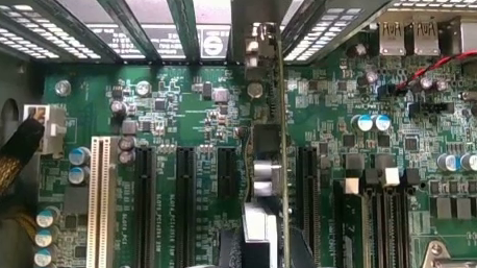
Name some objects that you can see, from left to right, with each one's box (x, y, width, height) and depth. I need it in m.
1. cylindrical capacitor: [33, 245, 24, 23]; 0.195 m
2. cylindrical capacitor: [34, 225, 25, 23]; 0.197 m
3. cylindrical capacitor: [35, 206, 25, 22]; 0.200 m
4. cylindrical capacitor: [68, 147, 23, 19]; 0.204 m
5. cylindrical capacitor: [351, 115, 22, 17]; 0.211 m
6. cylindrical capacitor: [436, 153, 21, 19]; 0.206 m

